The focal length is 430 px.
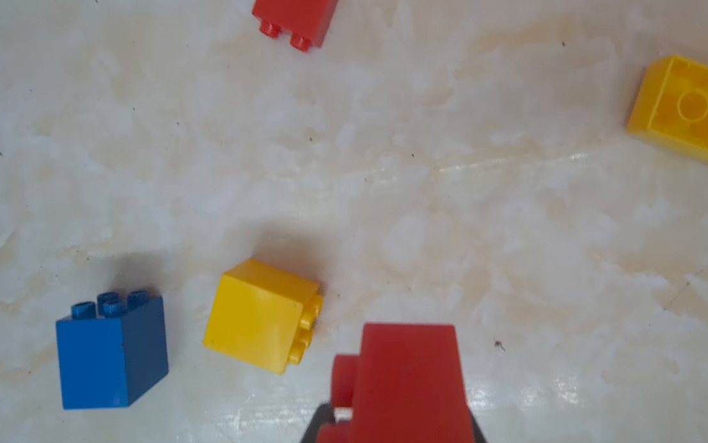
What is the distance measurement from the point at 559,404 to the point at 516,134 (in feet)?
0.41

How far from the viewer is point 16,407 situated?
0.26 metres

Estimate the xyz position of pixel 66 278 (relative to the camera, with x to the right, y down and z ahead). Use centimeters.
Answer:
(-15.0, 2.7, 24.3)

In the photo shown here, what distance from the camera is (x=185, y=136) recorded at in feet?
0.73

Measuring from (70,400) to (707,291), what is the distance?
0.30 m

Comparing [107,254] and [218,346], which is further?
[107,254]

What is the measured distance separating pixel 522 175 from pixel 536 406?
0.11m

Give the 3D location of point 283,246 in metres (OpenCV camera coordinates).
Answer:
(-0.034, 0.011, 0.223)

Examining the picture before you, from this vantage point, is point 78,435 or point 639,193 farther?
point 78,435

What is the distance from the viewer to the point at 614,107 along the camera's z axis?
7.51 inches

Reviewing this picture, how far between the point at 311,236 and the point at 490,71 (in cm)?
11.6

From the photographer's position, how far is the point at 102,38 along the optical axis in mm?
224

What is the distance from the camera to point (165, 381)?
242mm

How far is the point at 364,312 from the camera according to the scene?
22.1cm

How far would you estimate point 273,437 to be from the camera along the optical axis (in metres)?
0.24

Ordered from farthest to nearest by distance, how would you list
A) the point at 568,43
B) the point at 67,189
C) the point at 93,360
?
the point at 67,189 → the point at 93,360 → the point at 568,43

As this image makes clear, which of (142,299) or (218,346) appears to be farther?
(142,299)

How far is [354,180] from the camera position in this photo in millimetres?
214

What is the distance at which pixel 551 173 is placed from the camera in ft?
0.65

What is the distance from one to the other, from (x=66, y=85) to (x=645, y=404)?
327 millimetres

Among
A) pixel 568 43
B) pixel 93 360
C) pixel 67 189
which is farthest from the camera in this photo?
pixel 67 189

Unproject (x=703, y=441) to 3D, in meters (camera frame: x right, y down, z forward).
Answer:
(0.170, 0.099, 0.203)

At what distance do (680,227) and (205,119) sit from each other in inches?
9.36
